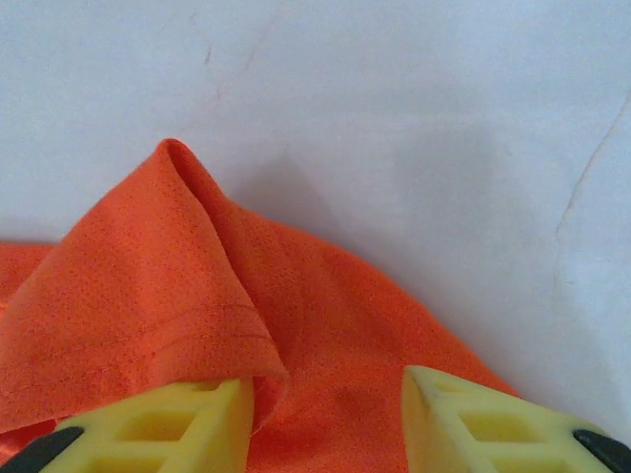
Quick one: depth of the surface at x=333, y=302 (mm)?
It's roughly 123 mm from the lens.
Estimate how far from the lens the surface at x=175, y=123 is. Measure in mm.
Estimated at 142 mm.
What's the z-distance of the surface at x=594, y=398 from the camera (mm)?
About 120 mm from the camera.
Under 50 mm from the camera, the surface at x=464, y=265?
nope
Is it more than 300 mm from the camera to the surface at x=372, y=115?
nope
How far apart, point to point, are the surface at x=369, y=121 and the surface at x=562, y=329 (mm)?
My estimate is 84 mm.
